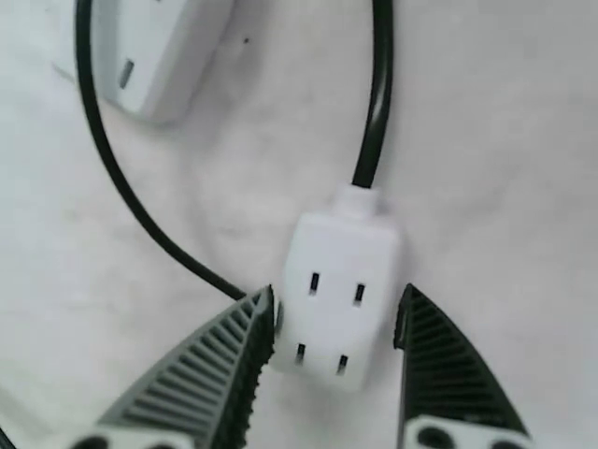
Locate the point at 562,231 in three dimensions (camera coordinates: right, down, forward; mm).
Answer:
(73, 2, 118)

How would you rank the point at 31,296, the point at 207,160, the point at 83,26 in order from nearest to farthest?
1. the point at 83,26
2. the point at 207,160
3. the point at 31,296

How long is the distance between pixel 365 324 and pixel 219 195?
0.195 ft

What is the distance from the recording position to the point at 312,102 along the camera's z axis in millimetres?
120

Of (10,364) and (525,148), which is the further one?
(10,364)

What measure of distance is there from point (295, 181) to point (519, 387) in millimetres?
95

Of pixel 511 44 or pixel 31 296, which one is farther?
pixel 31 296

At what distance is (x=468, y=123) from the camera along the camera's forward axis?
11.4cm

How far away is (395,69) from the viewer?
114mm

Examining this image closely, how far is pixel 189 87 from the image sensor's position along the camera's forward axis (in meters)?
0.121

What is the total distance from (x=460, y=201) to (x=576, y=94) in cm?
3.9

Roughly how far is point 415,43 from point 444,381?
0.273ft

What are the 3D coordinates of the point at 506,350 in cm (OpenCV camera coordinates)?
(6.3, 3.8, 13.0)

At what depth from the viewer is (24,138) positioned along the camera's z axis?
0.464ft

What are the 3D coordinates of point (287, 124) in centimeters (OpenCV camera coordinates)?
(-0.4, -2.9, 12.3)

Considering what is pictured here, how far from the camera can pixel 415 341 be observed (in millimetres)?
101

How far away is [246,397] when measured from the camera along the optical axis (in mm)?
95

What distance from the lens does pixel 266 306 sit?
115 millimetres

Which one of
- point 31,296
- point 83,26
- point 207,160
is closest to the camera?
point 83,26

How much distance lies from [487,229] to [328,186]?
0.047m

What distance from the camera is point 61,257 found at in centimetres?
15.1

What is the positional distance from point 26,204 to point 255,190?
84 mm

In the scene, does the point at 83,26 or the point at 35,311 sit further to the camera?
the point at 35,311
